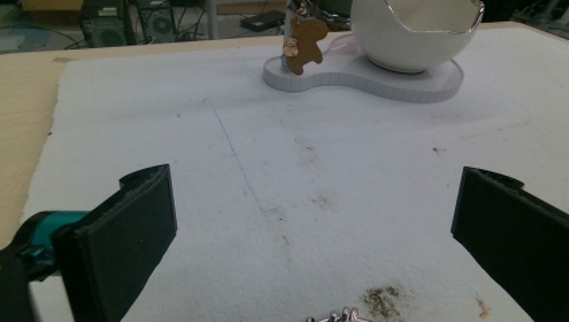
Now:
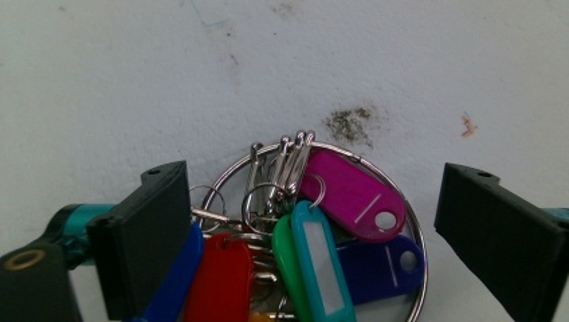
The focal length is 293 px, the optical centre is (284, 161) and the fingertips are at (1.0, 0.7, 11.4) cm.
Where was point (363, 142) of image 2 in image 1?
[396, 319]
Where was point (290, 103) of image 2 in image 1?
[332, 280]
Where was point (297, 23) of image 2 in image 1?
[332, 212]
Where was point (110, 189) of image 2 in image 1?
out of view
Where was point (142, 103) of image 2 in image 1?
[212, 274]
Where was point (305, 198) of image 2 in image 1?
out of view
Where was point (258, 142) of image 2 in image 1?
[311, 317]
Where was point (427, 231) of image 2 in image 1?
out of view
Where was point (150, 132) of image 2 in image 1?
[217, 301]
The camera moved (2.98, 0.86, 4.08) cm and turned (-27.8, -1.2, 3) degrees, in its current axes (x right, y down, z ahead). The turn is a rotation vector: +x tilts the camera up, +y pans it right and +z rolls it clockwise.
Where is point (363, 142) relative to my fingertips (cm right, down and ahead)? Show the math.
In image 1: (396, 319)
Lens distortion: small
With the camera's turn undone = (396, 319) rotated by (27.8, 1.2, -3) degrees = (393, 159)
Parallax in x = 393 − 363 = 30 px
Pixels from centre = 393 − 284 = 109 px
Depth = (focal length × move right − pixels from centre × move ahead) ÷ parallax = (293 × 2.98 − 109 × 4.08) ÷ 30 = (873.14 − 444.72) ÷ 30 = 428.42 ÷ 30 = 14.3 cm
Right of the camera = (x − centre x) × depth ÷ focal length = (363 − 284) × 14.3 ÷ 293 = 3.9 cm
Down from the camera = (y − centre y) × depth ÷ focal length = (142 − 161) × 14.3 ÷ 293 = -0.9 cm
From the fingertips = (right, down, depth) − fingertips = (3.9, -0.9, 14.3) − (1.0, 0.7, 11.4) = (2.9, -1.6, 2.9) cm
Between the fingers? no
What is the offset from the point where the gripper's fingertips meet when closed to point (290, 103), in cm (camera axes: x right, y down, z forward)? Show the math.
In image 1: (332, 280)
Lens distortion: small
With the camera's turn undone = (332, 280) rotated by (27.8, 1.2, -3) degrees = (337, 129)
Parallax in x = 337 − 290 = 47 px
Pixels from centre = 337 − 284 = 53 px
Depth = (focal length × move right − pixels from centre × move ahead) ÷ parallax = (293 × 2.98 − 53 × 4.08) ÷ 47 = (873.14 − 216.24) ÷ 47 = 656.9 ÷ 47 = 14.0 cm
Right of the camera = (x − centre x) × depth ÷ focal length = (290 − 284) × 14.0 ÷ 293 = 0.3 cm
Down from the camera = (y − centre y) × depth ÷ focal length = (103 − 161) × 14.0 ÷ 293 = -2.8 cm
From the fingertips = (right, down, depth) − fingertips = (0.3, -2.8, 14.0) − (1.0, 0.7, 11.4) = (-0.7, -3.5, 2.6) cm
Between the fingers? no
